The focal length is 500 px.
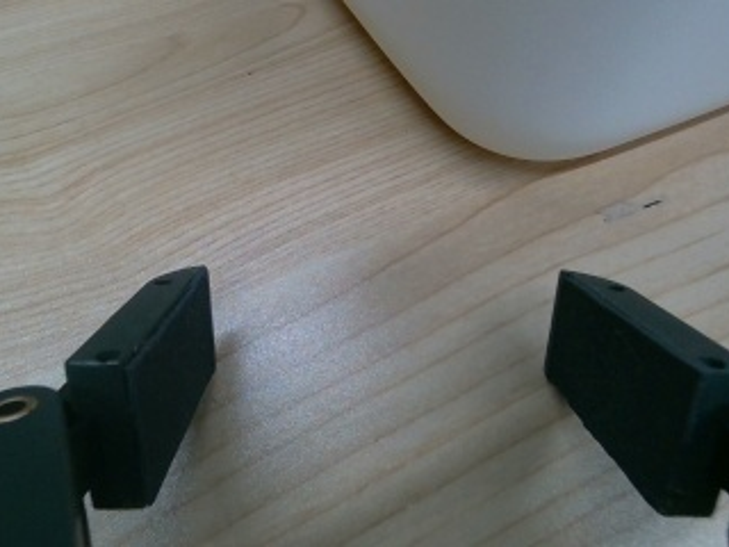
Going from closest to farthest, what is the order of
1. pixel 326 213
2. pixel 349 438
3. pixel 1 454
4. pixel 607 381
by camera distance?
1. pixel 1 454
2. pixel 607 381
3. pixel 349 438
4. pixel 326 213

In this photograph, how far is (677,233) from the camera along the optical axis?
0.422 feet

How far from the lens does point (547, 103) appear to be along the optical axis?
4.37 inches

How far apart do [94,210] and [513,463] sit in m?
0.112

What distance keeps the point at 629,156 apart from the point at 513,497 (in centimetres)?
9.8

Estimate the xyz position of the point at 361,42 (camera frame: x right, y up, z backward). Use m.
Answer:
(-0.001, 0.073, -0.156)

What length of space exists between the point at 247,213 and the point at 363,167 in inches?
1.30

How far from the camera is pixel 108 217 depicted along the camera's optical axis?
11.8 cm

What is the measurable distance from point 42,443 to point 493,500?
0.077 m

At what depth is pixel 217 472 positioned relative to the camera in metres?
0.093

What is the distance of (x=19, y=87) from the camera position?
138mm

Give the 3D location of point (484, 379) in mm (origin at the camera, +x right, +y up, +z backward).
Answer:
(25, -22, -107)

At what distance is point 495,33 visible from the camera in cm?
10.3

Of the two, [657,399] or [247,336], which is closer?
[657,399]

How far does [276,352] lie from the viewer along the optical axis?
10.6cm

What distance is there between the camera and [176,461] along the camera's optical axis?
94mm

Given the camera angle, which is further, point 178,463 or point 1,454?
point 178,463
